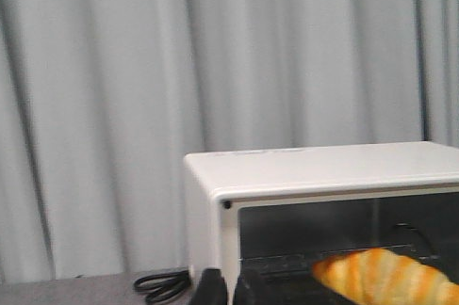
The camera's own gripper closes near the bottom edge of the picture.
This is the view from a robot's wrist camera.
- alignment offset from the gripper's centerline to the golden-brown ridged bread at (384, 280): right by 15.0 centimeters; down by 18.2 centimeters
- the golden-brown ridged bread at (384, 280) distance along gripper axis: 28.0 centimeters
